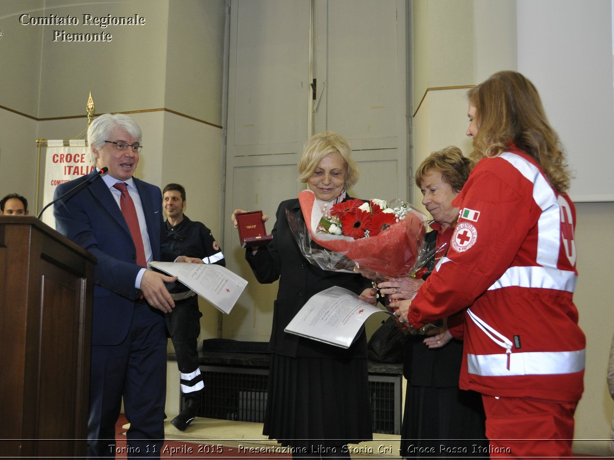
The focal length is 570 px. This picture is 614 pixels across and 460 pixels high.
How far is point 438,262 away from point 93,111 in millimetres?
4008

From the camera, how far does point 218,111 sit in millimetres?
5861

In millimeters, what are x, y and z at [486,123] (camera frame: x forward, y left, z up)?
(1631, -519, 309)

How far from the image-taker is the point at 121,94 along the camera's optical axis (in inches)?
211

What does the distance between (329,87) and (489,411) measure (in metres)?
4.51

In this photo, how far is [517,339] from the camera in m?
1.45

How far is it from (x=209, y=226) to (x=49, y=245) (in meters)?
4.10

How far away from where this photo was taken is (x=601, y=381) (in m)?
3.51

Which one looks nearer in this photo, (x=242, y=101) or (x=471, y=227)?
(x=471, y=227)

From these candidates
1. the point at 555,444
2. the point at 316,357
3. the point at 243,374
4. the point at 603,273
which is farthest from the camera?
the point at 243,374

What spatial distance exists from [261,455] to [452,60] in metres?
3.07

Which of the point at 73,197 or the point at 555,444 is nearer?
the point at 555,444

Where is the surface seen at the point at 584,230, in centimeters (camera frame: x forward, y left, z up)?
(362, -178, -1)

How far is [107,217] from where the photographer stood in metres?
2.29

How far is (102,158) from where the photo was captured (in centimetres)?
242

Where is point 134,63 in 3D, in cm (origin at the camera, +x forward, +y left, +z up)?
(535, 162, 157)

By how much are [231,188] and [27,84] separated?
2191 millimetres

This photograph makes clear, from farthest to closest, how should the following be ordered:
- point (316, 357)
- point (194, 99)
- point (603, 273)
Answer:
1. point (194, 99)
2. point (603, 273)
3. point (316, 357)

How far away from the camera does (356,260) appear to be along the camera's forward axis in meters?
1.89

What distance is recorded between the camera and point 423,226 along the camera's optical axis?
2.03 meters

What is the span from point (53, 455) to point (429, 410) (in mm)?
1220

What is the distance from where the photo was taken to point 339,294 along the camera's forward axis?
2.03 m

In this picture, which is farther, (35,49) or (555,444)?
(35,49)
